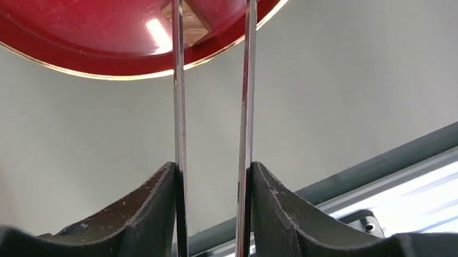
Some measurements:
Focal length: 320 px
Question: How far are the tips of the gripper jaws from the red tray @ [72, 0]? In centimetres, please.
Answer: The gap is 17.2 cm.

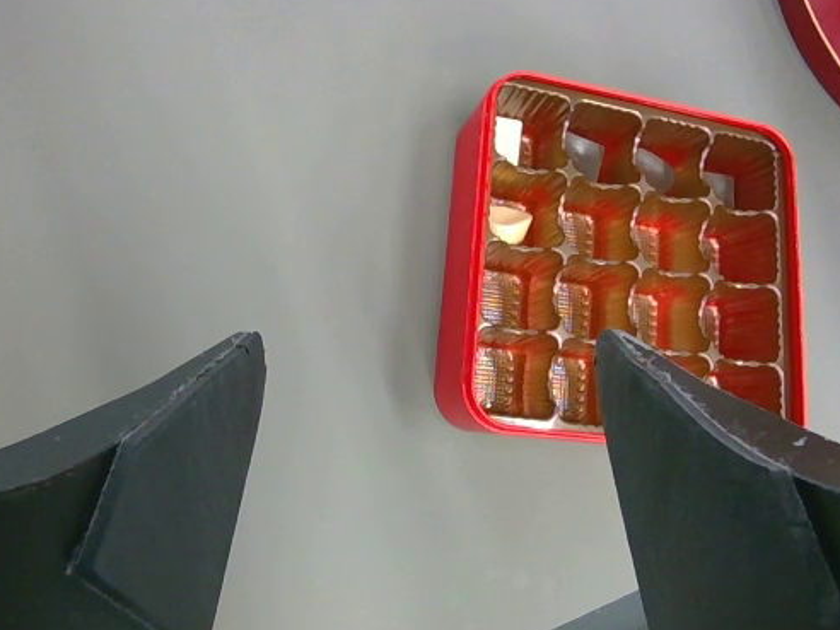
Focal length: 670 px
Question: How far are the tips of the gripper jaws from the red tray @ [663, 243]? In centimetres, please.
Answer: The gap is 28.8 cm.

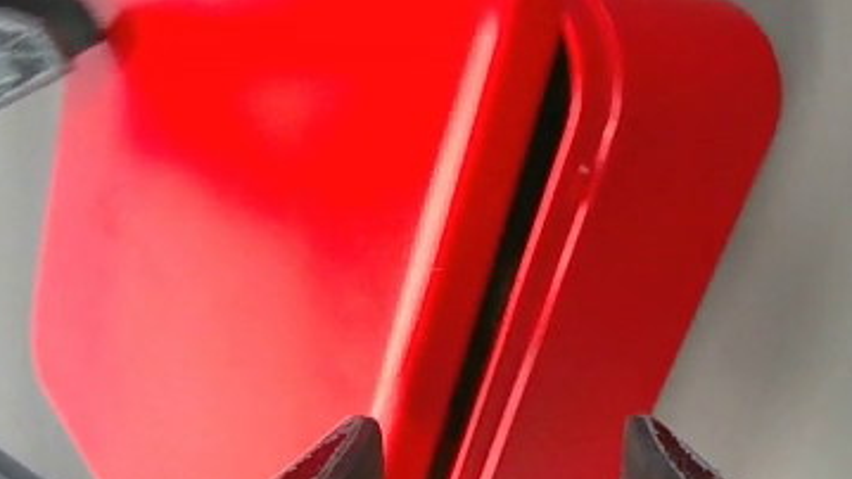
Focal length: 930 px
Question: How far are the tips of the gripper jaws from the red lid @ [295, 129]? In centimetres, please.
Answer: The gap is 7.6 cm.

